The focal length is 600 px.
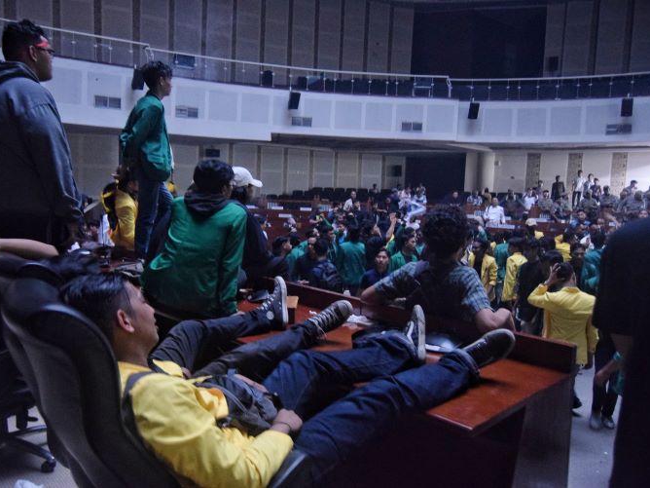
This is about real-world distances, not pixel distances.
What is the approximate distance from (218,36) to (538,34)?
11.8 metres

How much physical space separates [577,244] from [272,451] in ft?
19.1

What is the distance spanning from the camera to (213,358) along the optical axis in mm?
2934

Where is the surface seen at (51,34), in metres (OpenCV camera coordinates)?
(-6.98, -5.33, 15.15)

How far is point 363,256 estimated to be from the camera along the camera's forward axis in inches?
276

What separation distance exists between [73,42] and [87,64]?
965 mm

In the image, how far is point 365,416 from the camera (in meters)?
2.09

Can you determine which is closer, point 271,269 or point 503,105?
point 271,269

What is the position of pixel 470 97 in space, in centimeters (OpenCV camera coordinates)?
(458, -460, 1905)

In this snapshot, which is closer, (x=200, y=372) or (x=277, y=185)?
(x=200, y=372)

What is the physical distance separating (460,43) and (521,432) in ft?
71.3

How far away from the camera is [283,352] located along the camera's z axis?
2678 mm

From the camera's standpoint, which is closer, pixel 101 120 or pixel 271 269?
pixel 271 269

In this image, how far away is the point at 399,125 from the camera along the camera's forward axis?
1879cm

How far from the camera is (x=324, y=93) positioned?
59.8 ft

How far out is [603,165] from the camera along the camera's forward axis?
815 inches

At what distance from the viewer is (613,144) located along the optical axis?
19.0 m

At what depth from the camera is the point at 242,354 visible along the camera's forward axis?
2.57 meters

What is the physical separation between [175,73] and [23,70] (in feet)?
48.9

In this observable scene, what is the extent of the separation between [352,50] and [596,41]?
8.58 m

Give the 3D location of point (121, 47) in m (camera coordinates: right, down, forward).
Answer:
(-5.33, -5.13, 15.58)

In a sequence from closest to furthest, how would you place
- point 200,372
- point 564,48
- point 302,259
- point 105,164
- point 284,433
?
point 284,433
point 200,372
point 302,259
point 105,164
point 564,48

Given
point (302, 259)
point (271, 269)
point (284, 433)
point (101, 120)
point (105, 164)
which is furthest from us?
point (105, 164)
